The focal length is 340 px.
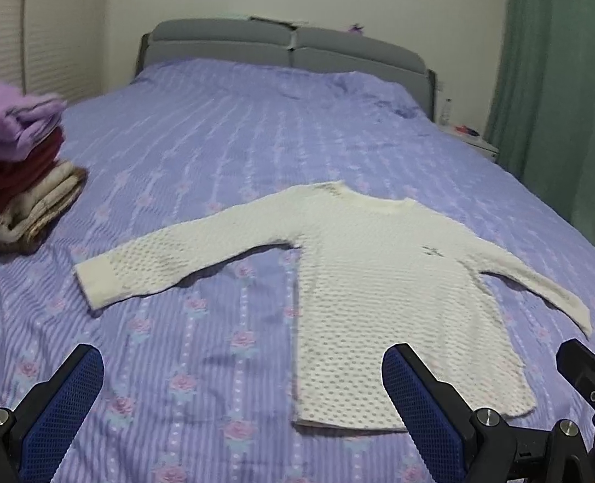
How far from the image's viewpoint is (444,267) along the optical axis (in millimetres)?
429

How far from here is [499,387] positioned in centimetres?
28.8

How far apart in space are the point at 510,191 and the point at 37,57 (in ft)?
6.94

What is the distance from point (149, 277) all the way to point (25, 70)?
167.0 cm

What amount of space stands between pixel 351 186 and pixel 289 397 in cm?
39.2

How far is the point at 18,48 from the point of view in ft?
3.29

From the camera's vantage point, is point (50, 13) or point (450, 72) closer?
point (50, 13)

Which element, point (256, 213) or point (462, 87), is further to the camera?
point (462, 87)

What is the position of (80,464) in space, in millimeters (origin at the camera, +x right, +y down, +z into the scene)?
(-158, 173, 175)

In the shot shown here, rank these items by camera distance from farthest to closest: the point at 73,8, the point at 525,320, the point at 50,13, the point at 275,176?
1. the point at 73,8
2. the point at 50,13
3. the point at 275,176
4. the point at 525,320

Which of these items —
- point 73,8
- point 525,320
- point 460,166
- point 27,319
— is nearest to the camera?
point 27,319

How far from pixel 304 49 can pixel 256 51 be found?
277mm

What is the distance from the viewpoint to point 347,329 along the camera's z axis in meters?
0.32

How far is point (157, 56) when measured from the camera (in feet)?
5.43

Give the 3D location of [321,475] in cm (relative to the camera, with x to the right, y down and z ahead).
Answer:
(2.6, 18.0, 21.6)

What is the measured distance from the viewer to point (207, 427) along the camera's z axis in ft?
0.75

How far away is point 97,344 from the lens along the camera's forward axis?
0.25 metres

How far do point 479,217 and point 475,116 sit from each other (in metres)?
2.09

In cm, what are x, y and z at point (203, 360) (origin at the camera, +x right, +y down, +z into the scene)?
(-7.9, 10.4, 27.2)

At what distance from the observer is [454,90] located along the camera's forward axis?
2.09 m

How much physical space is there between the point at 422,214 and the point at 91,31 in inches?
90.94

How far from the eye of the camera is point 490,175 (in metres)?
0.88

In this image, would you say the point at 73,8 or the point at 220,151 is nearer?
the point at 220,151
